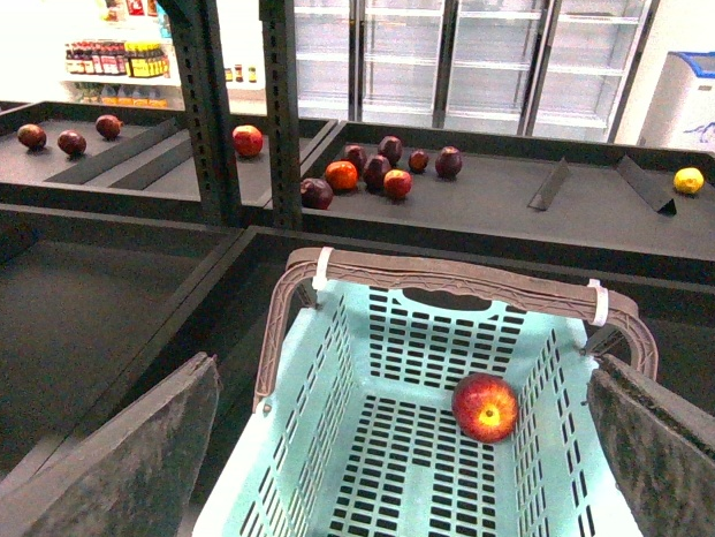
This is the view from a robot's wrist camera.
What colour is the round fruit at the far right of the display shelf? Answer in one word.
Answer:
Yellow
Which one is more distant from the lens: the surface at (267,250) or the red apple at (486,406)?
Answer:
The farther one is the surface at (267,250).
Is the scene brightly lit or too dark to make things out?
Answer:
Brightly lit
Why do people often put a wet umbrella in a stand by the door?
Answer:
To keep the floor dry
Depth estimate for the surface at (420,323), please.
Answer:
Looks like 22.9 inches.
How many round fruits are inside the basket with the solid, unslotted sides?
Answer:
One, but the basket's sides are slotted.
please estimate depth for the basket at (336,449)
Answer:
Estimated at 21.2 inches.
